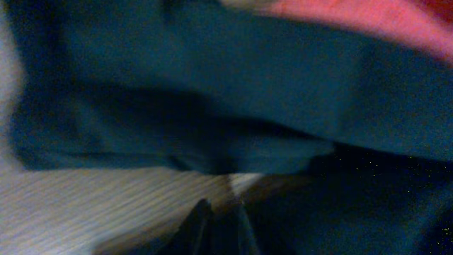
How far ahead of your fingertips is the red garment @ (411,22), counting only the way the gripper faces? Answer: 46 millimeters in the pointing direction.
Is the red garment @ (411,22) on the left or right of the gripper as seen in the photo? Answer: From what I can see, right.
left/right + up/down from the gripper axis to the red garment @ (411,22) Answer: The gripper should go 87 millimeters right and 71 millimeters up.
